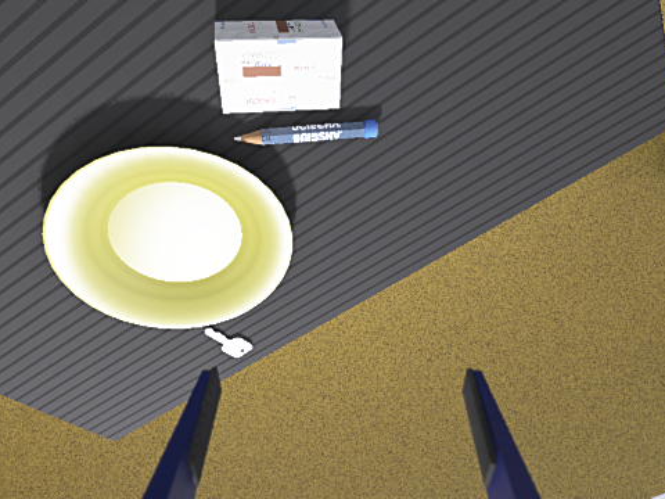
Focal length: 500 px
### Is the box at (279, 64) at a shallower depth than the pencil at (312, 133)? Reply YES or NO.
YES

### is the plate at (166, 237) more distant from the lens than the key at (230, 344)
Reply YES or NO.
NO

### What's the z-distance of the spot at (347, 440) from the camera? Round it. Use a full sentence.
The estimated depth of the spot at (347, 440) from the camera is 235 cm.

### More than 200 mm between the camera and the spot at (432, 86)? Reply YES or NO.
YES

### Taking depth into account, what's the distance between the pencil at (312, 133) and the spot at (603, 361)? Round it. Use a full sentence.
The distance separating the pencil at (312, 133) and the spot at (603, 361) is roughly 240 cm.

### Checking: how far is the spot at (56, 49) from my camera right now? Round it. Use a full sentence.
The range from the camera to the spot at (56, 49) is 26 cm.

